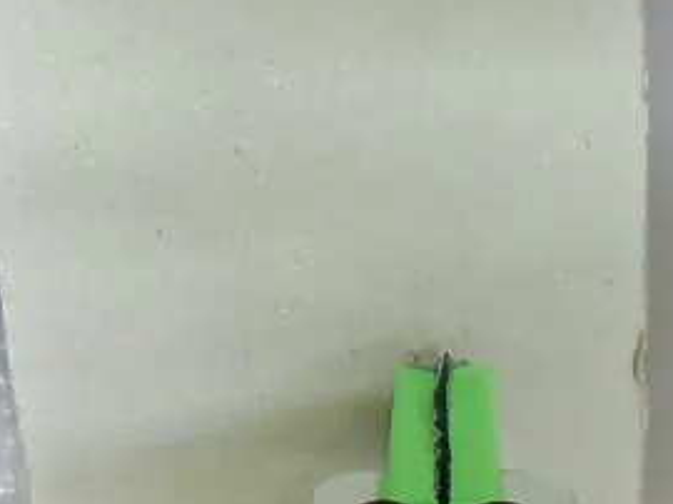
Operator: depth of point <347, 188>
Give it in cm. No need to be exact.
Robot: 14 cm.
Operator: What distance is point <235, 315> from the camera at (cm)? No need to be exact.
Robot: 15 cm.
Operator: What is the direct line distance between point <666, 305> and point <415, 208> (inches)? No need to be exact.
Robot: 5 in.
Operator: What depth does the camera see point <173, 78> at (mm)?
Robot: 140 mm.
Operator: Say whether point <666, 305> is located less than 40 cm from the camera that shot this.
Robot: Yes.
